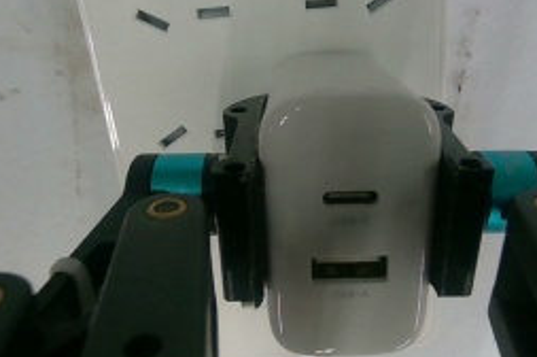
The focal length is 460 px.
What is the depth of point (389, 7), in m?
0.109
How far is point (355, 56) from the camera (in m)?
0.110
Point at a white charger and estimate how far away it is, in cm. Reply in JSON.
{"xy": [349, 132], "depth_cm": 7.9}
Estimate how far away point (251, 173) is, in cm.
7.7
